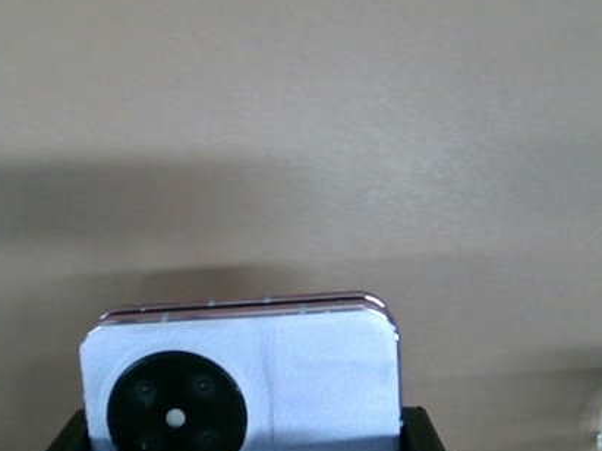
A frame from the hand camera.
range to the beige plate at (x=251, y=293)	No beige plate in this image
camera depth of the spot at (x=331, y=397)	5.1 inches
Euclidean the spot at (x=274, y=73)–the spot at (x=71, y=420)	5.4 inches
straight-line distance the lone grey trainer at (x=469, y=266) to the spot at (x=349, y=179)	Not in frame
